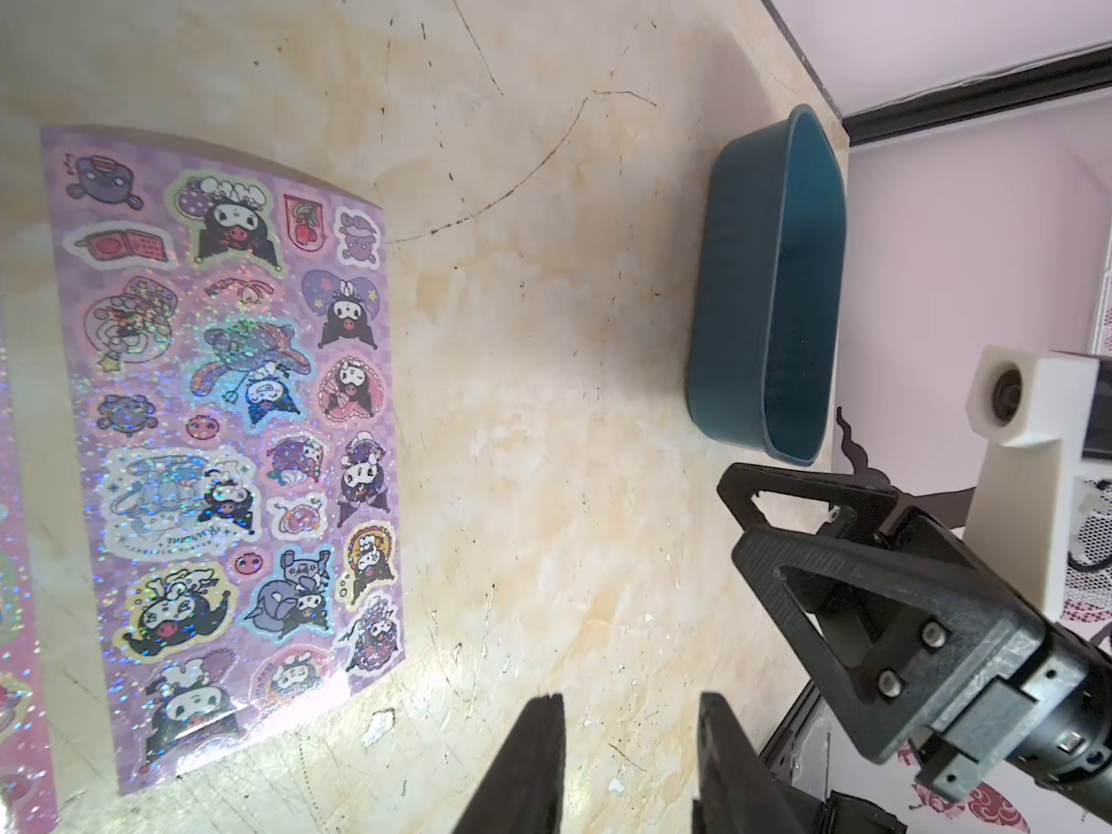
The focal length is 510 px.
Operator: Please identify which of the purple sticker sheet at 221,270 and the dark teal storage box is nearest the camera.
Robot: The purple sticker sheet.
Operator: Give an estimate of the overall length of the purple sticker sheet at 221,270. In centimeters, please. Round it.
Robot: About 17 centimetres.
